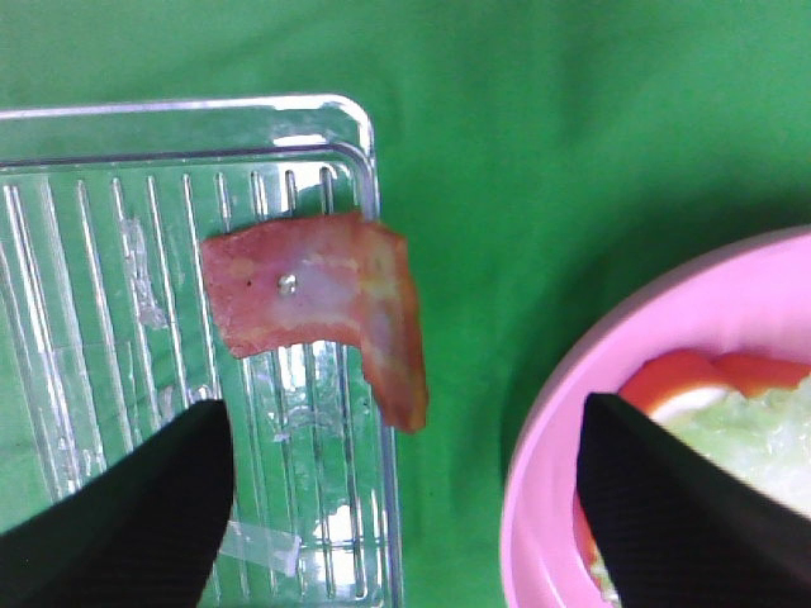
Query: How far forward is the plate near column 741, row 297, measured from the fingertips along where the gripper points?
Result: About 3.2 inches.
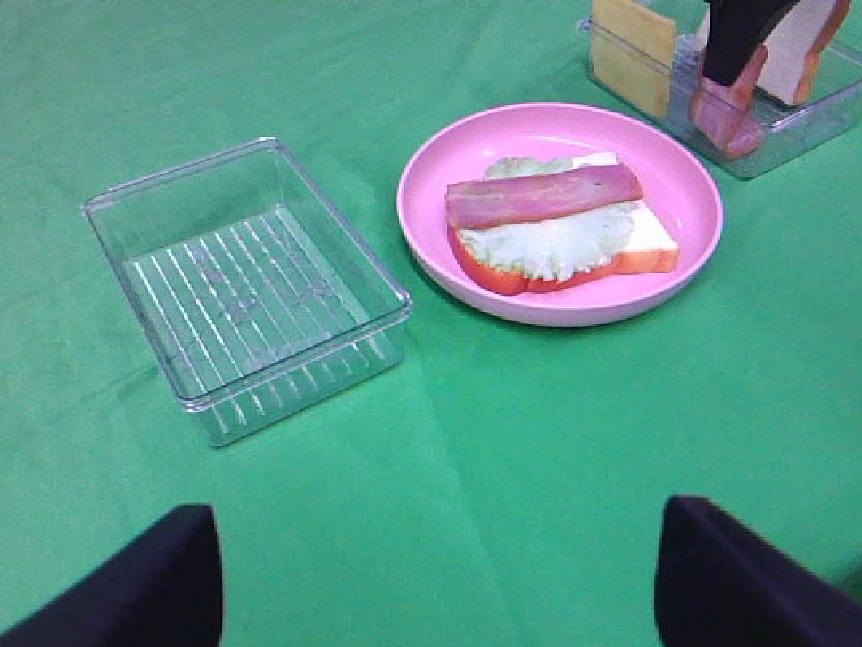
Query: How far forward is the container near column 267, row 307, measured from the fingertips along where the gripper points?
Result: About 14.7 inches.
